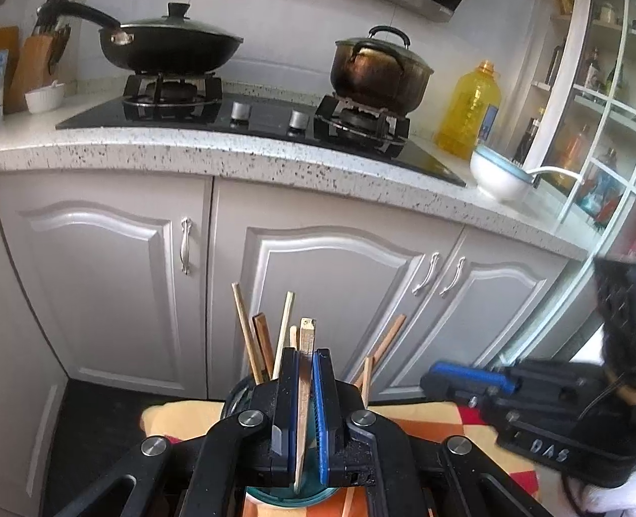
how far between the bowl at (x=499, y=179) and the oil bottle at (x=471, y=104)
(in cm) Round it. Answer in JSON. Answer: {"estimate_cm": 45}
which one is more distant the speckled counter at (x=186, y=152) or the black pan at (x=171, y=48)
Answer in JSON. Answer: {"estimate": "black pan"}
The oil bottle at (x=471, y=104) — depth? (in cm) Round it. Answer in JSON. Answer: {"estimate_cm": 79}
